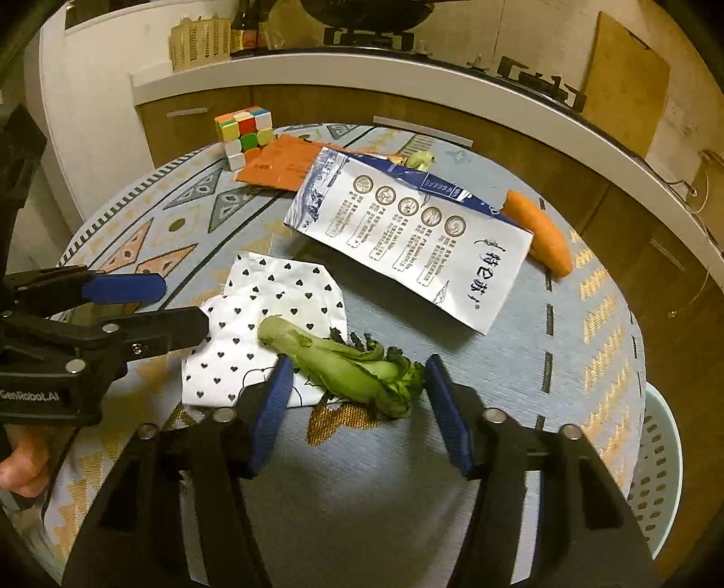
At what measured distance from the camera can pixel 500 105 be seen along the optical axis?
258mm

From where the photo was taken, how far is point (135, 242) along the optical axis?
0.19m

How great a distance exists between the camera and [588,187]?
28.6 centimetres

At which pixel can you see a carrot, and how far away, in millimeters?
(539,231), 176 millimeters

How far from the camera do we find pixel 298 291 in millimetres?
141

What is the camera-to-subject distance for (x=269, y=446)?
0.08m

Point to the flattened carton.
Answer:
[407,235]

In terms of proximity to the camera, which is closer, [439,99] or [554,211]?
[554,211]

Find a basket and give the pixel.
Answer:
[656, 475]

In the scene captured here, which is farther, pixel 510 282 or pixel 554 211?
pixel 554 211

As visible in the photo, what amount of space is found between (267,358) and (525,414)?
5.31 inches

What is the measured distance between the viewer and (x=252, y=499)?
91 mm

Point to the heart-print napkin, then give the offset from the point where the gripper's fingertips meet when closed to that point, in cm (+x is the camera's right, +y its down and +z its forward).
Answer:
(234, 332), offset (-6.4, -1.8, -0.1)

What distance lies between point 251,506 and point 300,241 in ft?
0.54

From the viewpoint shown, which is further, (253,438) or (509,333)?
(509,333)

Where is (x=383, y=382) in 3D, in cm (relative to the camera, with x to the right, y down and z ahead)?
(0.9, 3.7, 11.4)

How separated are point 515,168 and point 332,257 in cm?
32.0

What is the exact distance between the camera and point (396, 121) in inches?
13.18

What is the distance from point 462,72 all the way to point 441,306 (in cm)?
38.5

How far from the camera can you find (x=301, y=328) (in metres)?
0.13

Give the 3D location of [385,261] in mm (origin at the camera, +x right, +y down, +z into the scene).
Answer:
(12, -17, 142)
